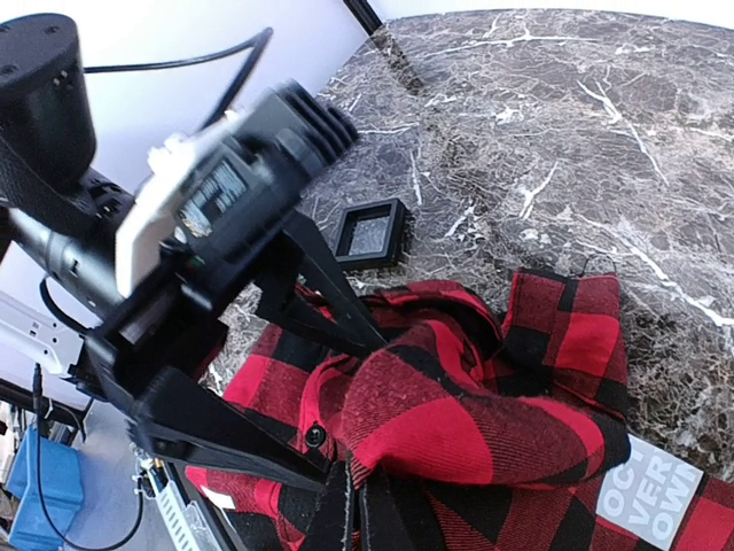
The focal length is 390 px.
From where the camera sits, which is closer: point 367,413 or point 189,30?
point 367,413

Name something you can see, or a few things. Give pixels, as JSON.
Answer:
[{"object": "garment", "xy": [493, 426]}]

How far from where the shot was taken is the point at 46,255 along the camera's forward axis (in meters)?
0.145

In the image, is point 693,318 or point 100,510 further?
point 100,510

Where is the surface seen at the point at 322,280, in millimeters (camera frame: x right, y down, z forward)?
(-15, 2, 180)

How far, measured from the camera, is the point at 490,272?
12.33 inches

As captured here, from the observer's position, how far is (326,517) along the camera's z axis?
6.6cm

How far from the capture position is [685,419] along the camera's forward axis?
0.177m

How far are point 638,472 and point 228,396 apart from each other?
26.9 centimetres

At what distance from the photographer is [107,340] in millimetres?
113

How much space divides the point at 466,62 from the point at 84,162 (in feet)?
1.602

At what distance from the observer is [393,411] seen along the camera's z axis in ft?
0.314

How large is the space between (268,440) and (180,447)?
0.042m

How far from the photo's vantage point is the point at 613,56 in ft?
1.088

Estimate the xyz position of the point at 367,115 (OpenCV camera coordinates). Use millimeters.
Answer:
(16, -229, 530)

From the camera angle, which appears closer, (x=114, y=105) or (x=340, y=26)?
(x=114, y=105)

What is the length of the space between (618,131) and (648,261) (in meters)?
0.140

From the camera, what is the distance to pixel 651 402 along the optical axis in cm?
19.6
